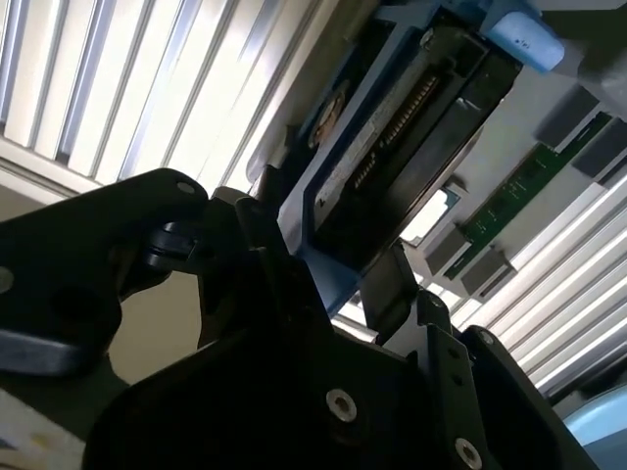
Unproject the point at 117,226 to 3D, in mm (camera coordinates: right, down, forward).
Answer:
(-41, -1, 82)

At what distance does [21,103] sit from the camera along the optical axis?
0.790ft

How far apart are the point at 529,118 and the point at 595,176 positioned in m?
0.053

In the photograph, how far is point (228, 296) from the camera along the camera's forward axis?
0.097 metres

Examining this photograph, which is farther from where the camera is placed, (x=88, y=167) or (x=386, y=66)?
(x=88, y=167)

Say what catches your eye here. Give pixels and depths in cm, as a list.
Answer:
- disk [392, 136]: 9.7 cm

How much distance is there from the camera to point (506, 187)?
0.834ft

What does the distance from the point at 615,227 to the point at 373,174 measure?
0.281 meters

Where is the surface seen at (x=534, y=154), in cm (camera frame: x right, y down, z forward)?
(14.1, -5.0, 24.4)

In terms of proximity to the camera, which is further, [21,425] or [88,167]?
[88,167]

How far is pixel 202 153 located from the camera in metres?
0.256

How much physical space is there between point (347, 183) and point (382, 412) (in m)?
0.057

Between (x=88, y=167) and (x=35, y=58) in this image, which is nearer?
(x=35, y=58)

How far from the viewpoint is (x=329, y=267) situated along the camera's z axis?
113 mm

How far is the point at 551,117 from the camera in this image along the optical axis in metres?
0.234

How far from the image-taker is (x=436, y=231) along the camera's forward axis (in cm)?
27.2

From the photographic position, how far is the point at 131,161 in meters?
0.260

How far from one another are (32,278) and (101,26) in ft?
0.692
